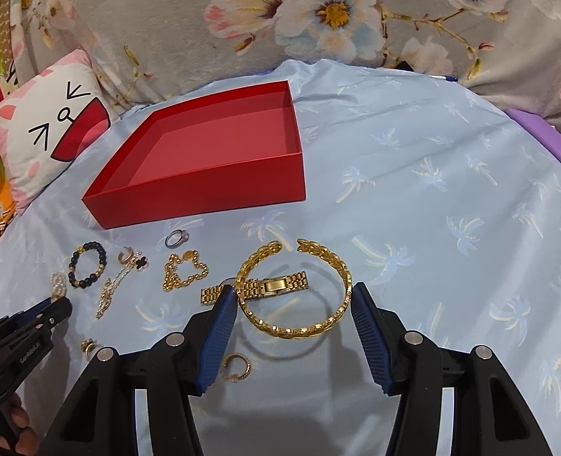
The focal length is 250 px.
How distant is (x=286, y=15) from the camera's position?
368mm

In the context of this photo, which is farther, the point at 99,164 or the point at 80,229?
the point at 99,164

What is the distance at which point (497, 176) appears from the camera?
8.52 inches

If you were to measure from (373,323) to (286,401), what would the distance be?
0.260ft

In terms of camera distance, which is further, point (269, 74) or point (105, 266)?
point (269, 74)

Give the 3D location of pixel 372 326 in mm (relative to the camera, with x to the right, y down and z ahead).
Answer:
(33, 36, 82)

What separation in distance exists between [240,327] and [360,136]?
0.260m

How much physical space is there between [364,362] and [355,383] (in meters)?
0.014

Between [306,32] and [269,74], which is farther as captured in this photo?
[269,74]

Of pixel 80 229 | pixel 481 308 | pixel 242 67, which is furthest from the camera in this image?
pixel 242 67

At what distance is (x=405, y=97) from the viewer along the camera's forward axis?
0.336 meters

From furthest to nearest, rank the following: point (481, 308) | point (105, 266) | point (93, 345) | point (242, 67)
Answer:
1. point (242, 67)
2. point (105, 266)
3. point (93, 345)
4. point (481, 308)

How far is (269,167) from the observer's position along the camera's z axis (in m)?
0.202

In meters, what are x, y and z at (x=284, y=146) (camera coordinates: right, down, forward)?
(0.004, -0.100, 0.297)

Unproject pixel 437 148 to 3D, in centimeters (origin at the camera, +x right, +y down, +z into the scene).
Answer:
(19.8, -10.2, 26.3)

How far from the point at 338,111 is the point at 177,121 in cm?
27.5

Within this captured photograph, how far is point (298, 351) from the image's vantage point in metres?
0.138

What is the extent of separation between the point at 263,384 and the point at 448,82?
55.1 cm

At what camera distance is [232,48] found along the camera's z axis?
0.441 meters

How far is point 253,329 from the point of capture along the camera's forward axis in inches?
5.97

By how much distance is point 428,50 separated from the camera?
1.205 ft

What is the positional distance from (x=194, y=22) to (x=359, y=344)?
0.612 meters

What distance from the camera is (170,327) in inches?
6.22
